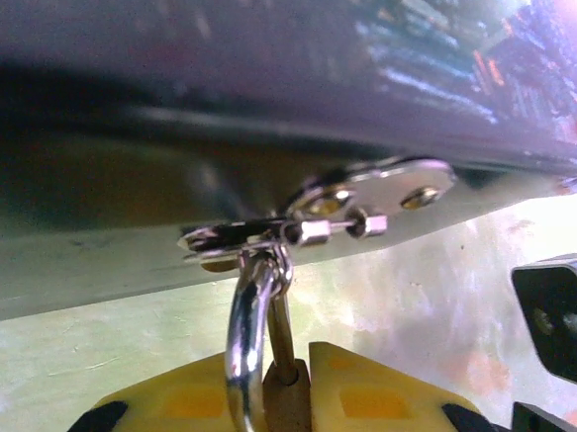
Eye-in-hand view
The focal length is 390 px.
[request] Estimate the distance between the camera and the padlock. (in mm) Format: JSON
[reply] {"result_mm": 80}
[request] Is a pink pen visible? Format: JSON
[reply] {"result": false}
